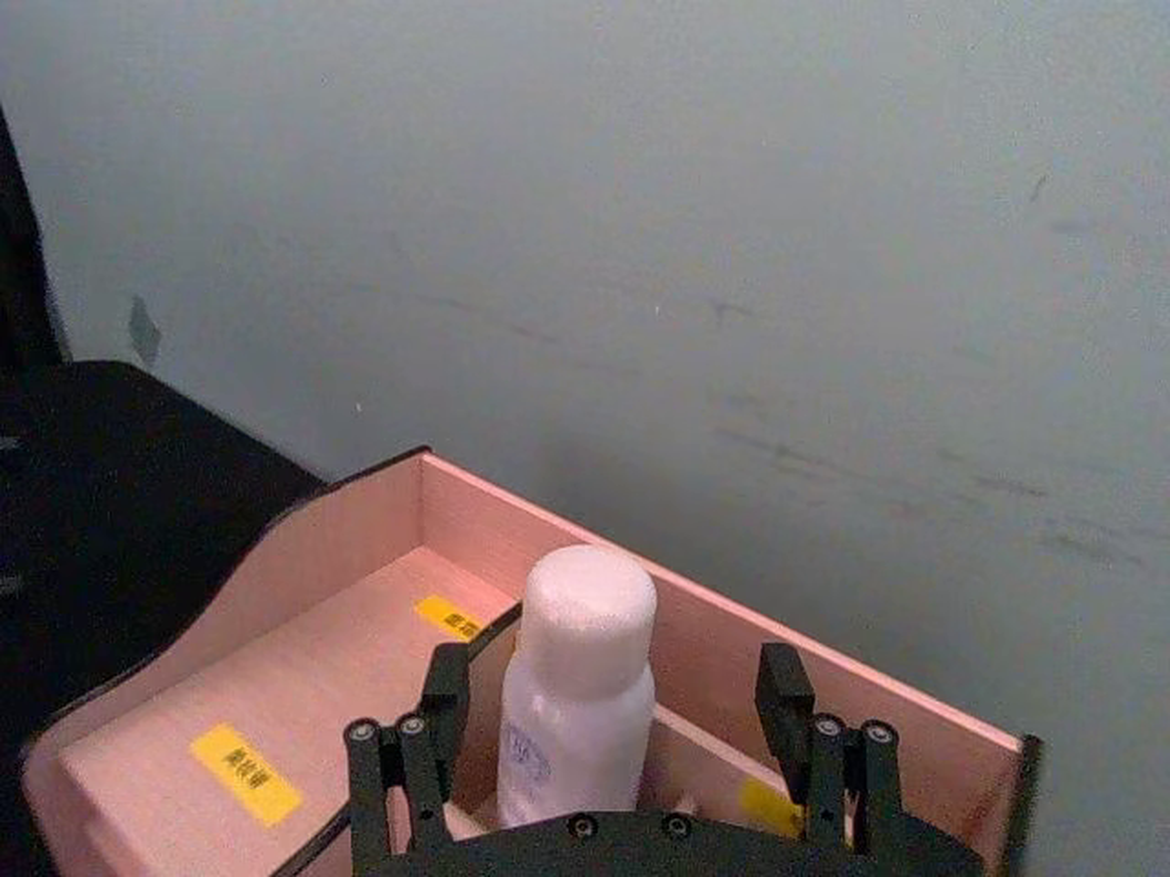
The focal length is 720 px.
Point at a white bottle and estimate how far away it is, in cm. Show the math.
Position in the image: (578, 684)
Opposite edges: (503, 683), (653, 692)
Size in pixels = sqrt((653 - 503)^2 + (692 - 683)^2) = 150 px
Real size ≈ 4.2 cm
Distance = focal length * real size / size in pixels = 720 * 4.2 / 150 = 20.2 cm
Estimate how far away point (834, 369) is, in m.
0.304
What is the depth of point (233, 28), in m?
0.477
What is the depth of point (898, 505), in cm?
30.7
